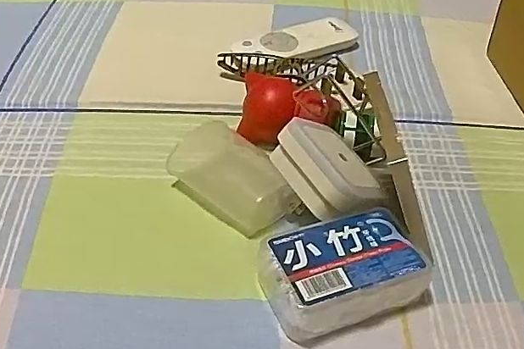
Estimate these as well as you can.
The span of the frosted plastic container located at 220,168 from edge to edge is 2.0 in.
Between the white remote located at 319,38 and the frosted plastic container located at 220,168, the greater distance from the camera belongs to the white remote.
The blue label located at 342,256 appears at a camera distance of 13.3 in.
